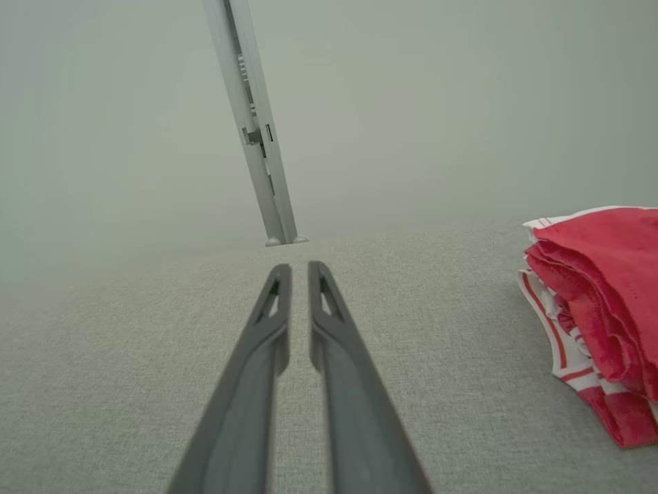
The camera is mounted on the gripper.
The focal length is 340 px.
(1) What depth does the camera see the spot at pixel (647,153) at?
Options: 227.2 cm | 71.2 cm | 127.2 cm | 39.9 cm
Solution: 71.2 cm
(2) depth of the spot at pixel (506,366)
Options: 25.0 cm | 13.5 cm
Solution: 25.0 cm
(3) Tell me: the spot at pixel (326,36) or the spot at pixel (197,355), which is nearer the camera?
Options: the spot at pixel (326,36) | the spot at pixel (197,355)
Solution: the spot at pixel (197,355)
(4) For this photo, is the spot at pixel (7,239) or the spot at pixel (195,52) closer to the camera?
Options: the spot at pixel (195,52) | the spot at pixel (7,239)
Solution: the spot at pixel (195,52)
